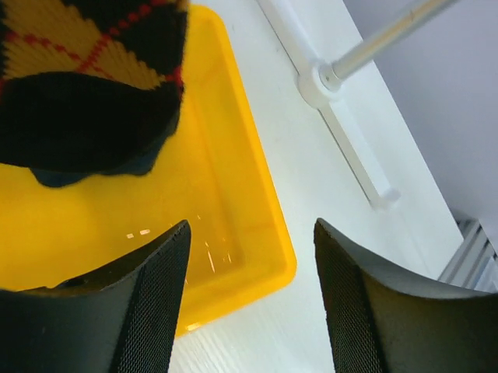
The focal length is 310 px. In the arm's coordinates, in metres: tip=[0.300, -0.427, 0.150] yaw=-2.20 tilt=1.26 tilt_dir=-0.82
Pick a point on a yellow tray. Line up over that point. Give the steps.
Yellow tray: at (240, 179)
Where the gripper would land: (171, 254)
Offset right in the picture ≈ 0.044 m
Offset up in the picture ≈ 0.064 m
Picture right, in the arm's axes = (cos(yaw), sin(yaw)) = (cos(-2.20), sin(-2.20)) = (-0.589, -0.808)
Picture up, in the arm's axes = (-sin(yaw), cos(yaw)) = (0.808, -0.589)
Move = offset right × picture right + offset up × picture up = 0.044 × (-0.589, -0.808) + 0.064 × (0.808, -0.589) = (0.026, -0.073) m
Target = tip + move = (0.300, -0.427) + (0.026, -0.073) = (0.326, -0.500) m
Length of the move = √(0.026² + (-0.073)²) = 0.077 m
Lined up before moving (within 0.02 m)? 0.077 ≥ 0.02, so no
